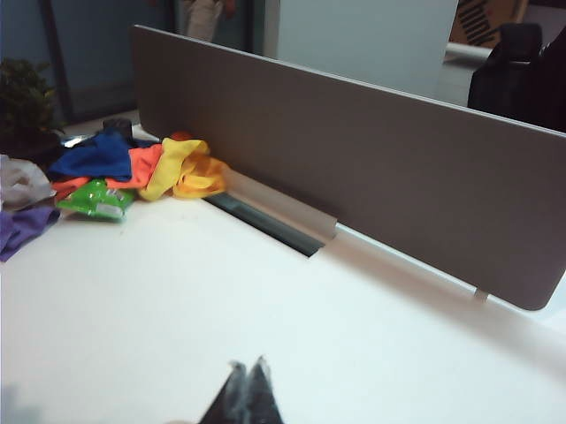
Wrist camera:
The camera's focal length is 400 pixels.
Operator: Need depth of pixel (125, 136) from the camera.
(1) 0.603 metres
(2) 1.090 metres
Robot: (2)
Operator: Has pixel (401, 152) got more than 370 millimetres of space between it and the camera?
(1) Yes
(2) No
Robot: (1)
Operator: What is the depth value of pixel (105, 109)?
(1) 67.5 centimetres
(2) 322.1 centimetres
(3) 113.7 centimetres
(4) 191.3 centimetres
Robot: (2)
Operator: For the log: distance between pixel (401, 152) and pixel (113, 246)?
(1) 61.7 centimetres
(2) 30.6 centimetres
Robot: (1)
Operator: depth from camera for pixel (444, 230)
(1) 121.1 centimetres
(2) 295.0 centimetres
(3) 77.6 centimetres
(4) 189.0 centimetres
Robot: (3)
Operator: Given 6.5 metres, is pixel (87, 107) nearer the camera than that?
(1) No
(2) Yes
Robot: (2)
